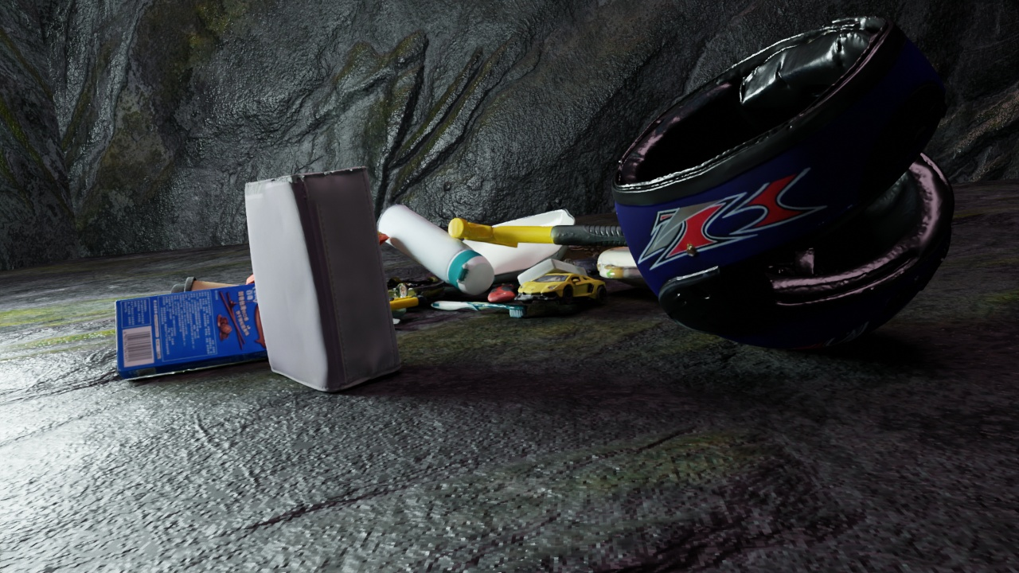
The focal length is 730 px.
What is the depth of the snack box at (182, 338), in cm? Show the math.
Edge pixels: (116, 340), (259, 318)
Real size parallel to the image plane ~ 15.9 cm
Size in the image = sqrt((259 - 116)**2 + (340 - 318)**2) = 145 px
Distance from the camera = focal length * real size / size in the image = 730 * 15.9 / 145 = 80.0 cm
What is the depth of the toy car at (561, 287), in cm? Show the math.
Edge pixels: (518, 287), (606, 287)
Real size parallel to the image plane ~ 11.2 cm
Size in the image = 606 - 518 = 88 px
Distance from the camera = focal length * real size / size in the image = 730 * 11.2 / 88 = 92.9 cm
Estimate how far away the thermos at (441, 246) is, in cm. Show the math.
Edge pixels: (381, 214), (490, 287)
Real size parallel to the image plane ~ 20.0 cm
Size in the image = sqrt((490 - 381)**2 + (287 - 214)**2) = 131 px
Distance from the camera = focal length * real size / size in the image = 730 * 20.0 / 131 = 111.5 cm
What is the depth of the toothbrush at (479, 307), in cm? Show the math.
Edge pixels: (431, 306), (526, 311)
Real size parallel to the image plane ~ 12.8 cm
Size in the image = sqrt((526 - 431)**2 + (311 - 306)**2) = 95 px
Distance from the camera = focal length * real size / size in the image = 730 * 12.8 / 95 = 98.4 cm
